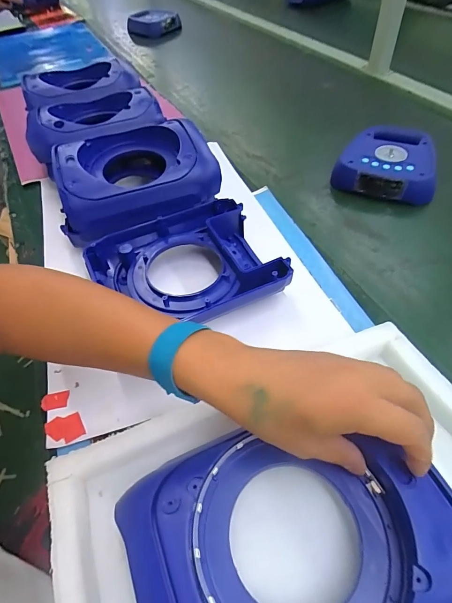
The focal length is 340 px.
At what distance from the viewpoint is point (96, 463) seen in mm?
291

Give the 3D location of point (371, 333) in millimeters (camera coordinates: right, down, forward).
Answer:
(151, 33, 357)

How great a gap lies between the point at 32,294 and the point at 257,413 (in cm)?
19.8

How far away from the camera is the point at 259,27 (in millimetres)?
1404

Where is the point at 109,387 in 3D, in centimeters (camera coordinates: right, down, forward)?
(-12.8, 9.5, 38.0)

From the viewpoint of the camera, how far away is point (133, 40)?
131.4 cm

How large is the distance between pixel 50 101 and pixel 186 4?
176.2 cm

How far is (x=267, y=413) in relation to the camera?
21.9 cm

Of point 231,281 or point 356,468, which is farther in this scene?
point 231,281

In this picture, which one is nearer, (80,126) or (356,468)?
(356,468)

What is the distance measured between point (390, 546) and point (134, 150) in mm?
577

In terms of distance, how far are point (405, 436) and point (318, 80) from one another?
1.147 metres

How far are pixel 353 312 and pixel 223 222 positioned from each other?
0.212 m

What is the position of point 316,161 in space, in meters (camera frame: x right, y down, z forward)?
(0.292, -0.454, 1.113)

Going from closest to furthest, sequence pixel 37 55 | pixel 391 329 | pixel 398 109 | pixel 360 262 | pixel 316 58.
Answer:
pixel 391 329 → pixel 360 262 → pixel 398 109 → pixel 316 58 → pixel 37 55

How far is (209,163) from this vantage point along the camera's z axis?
50.2 centimetres

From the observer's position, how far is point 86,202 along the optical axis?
44.8cm

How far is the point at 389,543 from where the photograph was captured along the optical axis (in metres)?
0.244

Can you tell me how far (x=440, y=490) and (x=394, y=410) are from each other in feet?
0.263

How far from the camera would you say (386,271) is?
488 millimetres

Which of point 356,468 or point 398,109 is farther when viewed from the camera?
point 398,109

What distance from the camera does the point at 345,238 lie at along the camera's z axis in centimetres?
53.2

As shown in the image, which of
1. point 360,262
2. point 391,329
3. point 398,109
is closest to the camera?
point 391,329
